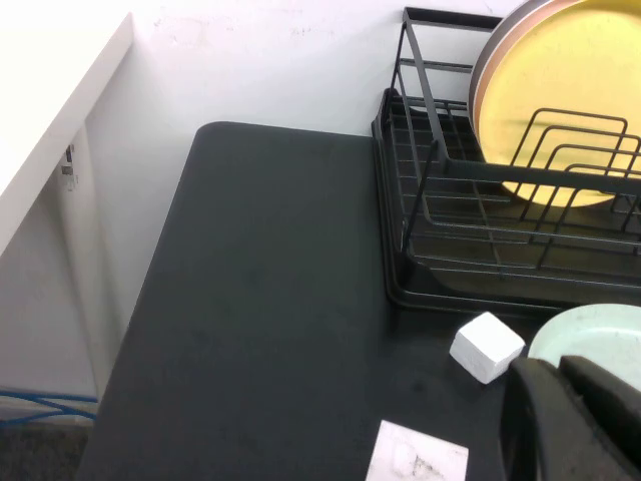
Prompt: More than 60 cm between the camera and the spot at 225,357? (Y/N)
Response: N

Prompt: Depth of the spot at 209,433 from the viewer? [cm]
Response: 38.1 cm

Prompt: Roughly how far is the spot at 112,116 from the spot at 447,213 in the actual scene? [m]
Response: 0.415 m

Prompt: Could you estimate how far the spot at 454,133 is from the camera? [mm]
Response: 675 mm

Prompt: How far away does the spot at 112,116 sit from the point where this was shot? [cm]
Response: 72.6 cm

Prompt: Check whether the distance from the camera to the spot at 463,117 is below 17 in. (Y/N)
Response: N

